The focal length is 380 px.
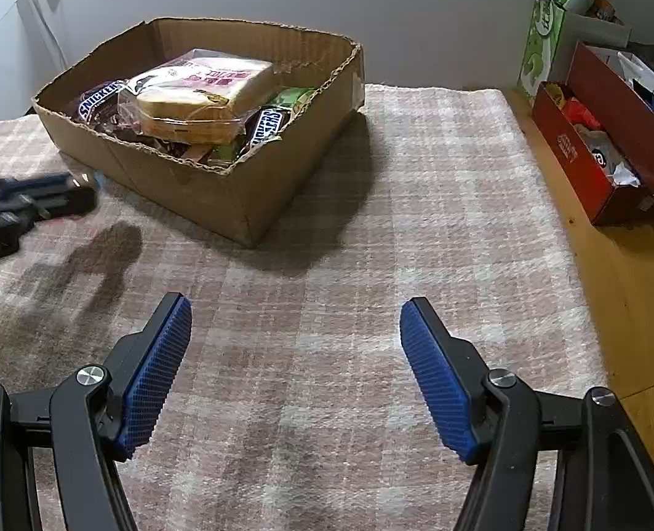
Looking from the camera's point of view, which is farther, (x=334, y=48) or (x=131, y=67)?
(x=131, y=67)

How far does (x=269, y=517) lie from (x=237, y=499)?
0.02 metres

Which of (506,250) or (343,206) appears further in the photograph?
(343,206)

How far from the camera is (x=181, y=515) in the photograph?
0.14 meters

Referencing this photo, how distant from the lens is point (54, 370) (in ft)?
0.57

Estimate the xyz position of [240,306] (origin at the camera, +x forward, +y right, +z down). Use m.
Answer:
(0.201, -0.046, 0.023)

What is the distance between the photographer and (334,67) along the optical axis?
27.2 centimetres

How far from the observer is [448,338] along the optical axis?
98 mm

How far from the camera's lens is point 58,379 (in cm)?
17.1

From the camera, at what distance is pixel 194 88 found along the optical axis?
0.743 ft

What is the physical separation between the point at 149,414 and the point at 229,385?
0.10 meters

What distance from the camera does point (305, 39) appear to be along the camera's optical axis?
26.6 centimetres

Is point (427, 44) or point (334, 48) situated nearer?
point (334, 48)

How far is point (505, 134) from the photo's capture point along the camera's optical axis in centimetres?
26.5

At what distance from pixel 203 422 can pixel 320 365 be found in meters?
0.06

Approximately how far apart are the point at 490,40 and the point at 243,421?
809 mm

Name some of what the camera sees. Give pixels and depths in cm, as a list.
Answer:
- green carton [546,46]: 56.5 cm
- box [254,190]: 19.2 cm

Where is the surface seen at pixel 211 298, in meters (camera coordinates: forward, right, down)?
(0.204, -0.064, 0.020)
